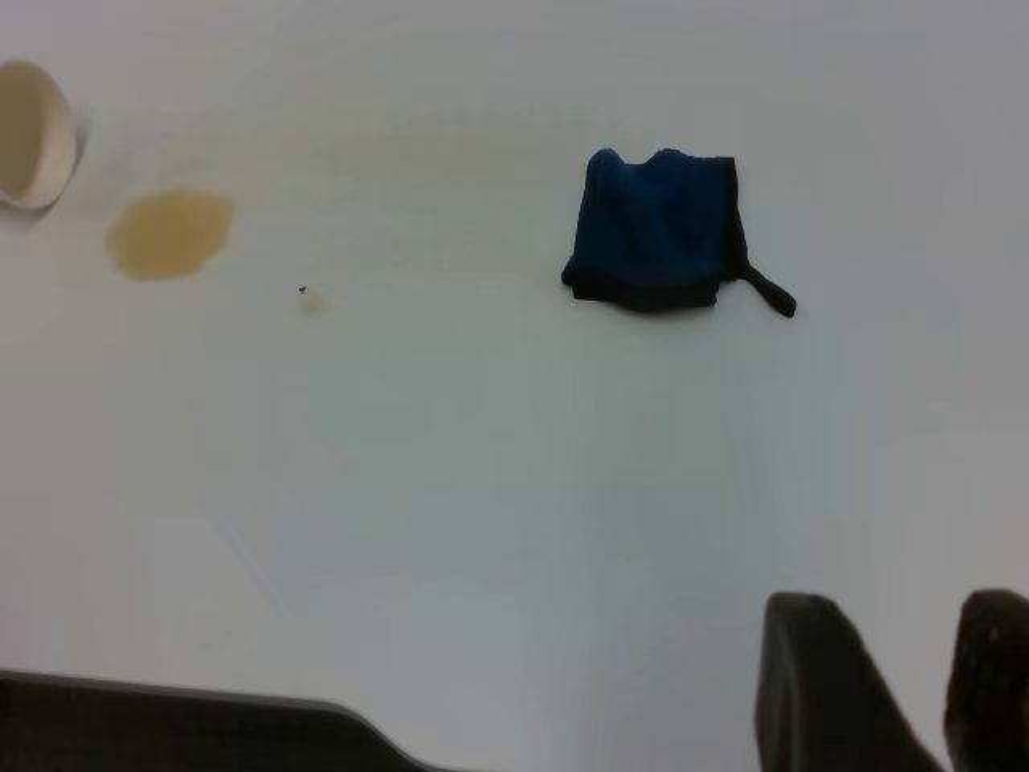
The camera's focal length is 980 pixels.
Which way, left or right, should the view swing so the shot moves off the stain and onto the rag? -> right
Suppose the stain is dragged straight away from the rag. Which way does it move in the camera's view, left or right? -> left
